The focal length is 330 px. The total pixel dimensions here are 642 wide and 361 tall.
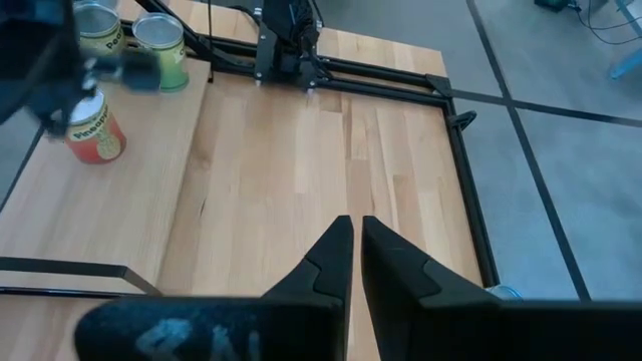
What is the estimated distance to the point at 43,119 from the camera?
0.298m

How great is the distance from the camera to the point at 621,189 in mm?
2072

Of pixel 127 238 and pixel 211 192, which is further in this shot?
pixel 211 192

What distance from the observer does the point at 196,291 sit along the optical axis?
453mm

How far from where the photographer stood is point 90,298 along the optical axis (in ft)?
1.345

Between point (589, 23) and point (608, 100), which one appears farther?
point (589, 23)

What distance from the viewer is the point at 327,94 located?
0.682m

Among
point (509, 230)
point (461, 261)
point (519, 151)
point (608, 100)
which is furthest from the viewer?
point (608, 100)

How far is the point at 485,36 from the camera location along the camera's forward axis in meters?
2.496

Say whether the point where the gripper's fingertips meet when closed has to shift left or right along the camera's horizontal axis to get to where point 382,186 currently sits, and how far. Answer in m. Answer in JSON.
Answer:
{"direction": "right", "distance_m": 0.105}

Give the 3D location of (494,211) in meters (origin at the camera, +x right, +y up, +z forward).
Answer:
(0.931, -0.176, 1.738)

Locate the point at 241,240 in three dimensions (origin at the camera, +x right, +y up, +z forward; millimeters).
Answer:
(-123, -95, 501)

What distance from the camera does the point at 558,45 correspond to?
8.860 ft

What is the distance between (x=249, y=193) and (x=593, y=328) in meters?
0.527

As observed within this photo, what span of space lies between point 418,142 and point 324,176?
22.9cm

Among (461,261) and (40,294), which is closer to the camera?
(40,294)

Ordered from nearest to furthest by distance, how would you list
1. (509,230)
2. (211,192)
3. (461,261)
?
(211,192), (461,261), (509,230)

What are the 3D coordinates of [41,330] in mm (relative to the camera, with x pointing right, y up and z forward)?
(-341, -186, 393)

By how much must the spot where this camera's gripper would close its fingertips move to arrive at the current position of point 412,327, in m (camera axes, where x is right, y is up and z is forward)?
(0.006, -0.009, -0.050)

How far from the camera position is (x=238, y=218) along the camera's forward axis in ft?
1.691

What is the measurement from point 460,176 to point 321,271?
25.78 inches

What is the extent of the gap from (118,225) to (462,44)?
2.571 metres

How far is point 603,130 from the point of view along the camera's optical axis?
7.576 ft

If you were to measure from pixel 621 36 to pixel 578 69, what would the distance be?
0.901m

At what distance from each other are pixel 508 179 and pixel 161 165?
191.4 centimetres

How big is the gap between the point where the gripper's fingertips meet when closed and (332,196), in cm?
46.5

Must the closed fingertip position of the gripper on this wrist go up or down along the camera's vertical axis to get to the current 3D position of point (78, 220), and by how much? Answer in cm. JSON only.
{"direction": "down", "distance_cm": 3.5}
